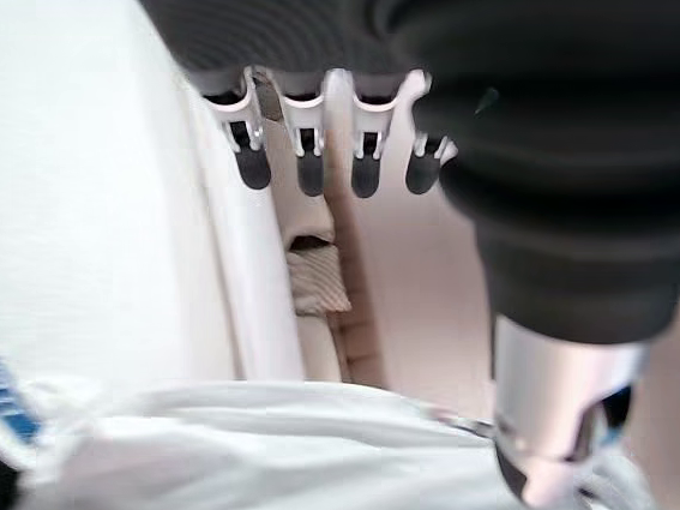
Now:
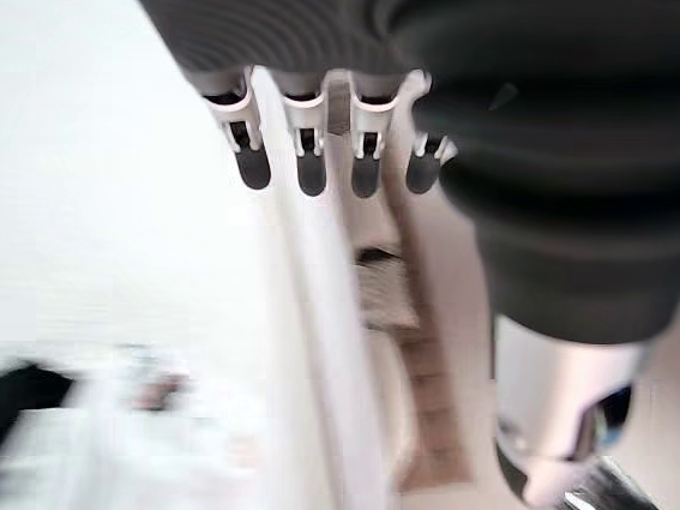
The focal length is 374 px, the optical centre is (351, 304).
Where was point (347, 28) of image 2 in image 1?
on the gripper
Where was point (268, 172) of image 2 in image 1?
on the gripper
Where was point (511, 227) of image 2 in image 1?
on the gripper
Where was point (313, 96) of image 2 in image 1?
on the gripper
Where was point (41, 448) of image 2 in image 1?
out of view
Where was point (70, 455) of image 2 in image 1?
out of view
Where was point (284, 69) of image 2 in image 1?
on the gripper
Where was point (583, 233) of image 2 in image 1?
on the gripper
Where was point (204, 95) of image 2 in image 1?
on the gripper
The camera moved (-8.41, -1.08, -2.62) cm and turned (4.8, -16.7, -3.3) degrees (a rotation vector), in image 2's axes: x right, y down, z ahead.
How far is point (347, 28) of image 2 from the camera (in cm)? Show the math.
Match in image 1: it moves with the camera, so can't triangulate
Depth ≈ 6.3 cm
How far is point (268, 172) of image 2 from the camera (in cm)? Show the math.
Match in image 1: it moves with the camera, so can't triangulate
Depth ≈ 16.6 cm
